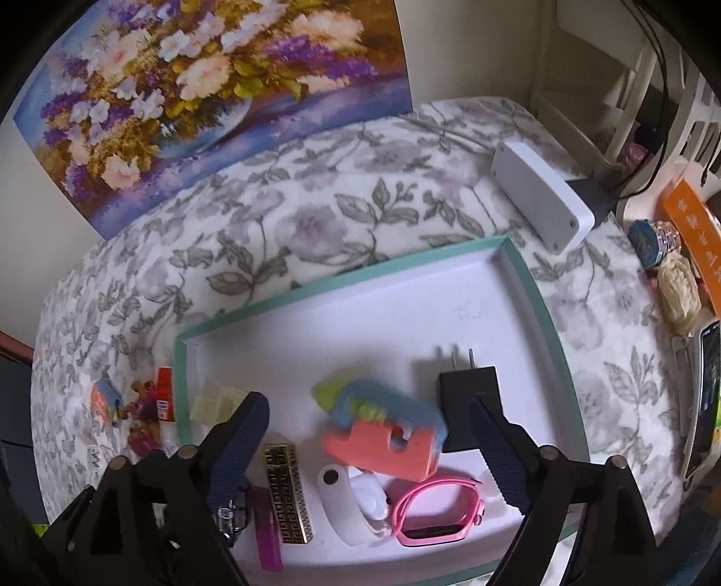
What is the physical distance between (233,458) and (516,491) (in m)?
0.09

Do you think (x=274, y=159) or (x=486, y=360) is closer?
(x=486, y=360)

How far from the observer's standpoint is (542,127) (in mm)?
267

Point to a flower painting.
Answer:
(203, 90)

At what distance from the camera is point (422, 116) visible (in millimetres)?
294

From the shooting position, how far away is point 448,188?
243 millimetres

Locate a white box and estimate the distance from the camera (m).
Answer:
(541,203), 0.192 m

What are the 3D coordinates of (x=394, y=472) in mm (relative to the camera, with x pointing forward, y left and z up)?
(151, -18, -95)

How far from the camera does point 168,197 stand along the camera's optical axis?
0.33 metres

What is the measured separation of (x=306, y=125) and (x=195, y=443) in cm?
38.3

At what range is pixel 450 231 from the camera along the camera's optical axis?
0.749 feet

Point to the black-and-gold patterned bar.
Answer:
(289, 492)

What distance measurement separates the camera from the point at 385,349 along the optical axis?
0.20 m

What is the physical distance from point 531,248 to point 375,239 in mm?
143

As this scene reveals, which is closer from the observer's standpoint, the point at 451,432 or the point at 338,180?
the point at 451,432

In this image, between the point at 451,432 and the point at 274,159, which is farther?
the point at 274,159

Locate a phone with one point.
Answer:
(703, 397)

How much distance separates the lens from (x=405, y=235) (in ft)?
0.76

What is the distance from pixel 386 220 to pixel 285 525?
0.27 m

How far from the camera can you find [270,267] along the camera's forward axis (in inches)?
9.60

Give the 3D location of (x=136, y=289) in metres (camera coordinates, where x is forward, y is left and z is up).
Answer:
(0.261, 0.290, 0.036)
